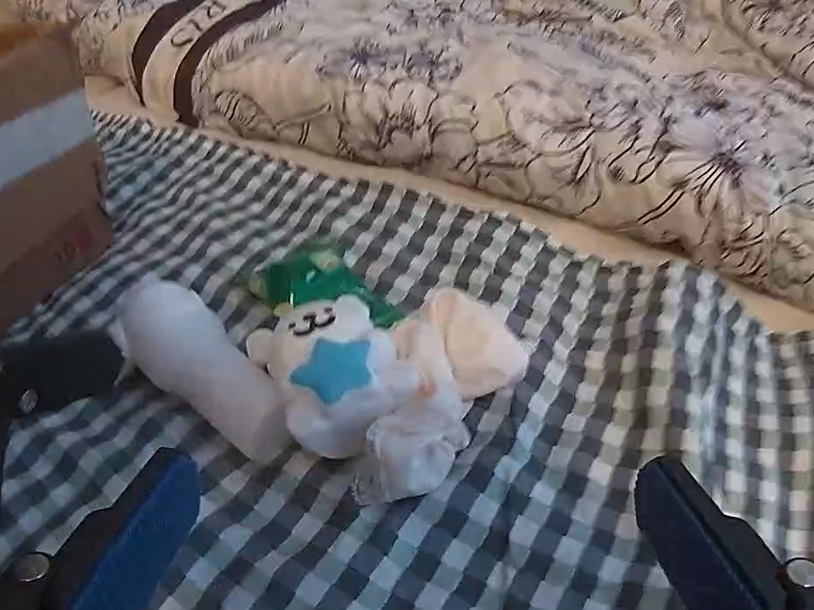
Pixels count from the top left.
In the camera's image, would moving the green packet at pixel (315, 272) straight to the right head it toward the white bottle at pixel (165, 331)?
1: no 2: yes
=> 1
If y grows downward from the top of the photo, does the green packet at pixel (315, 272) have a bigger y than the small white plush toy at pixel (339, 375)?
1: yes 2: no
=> 2
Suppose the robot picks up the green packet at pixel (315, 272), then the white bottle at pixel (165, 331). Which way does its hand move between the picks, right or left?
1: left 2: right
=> 1
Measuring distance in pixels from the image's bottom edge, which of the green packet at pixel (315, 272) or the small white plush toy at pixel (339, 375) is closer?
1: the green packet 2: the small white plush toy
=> 2
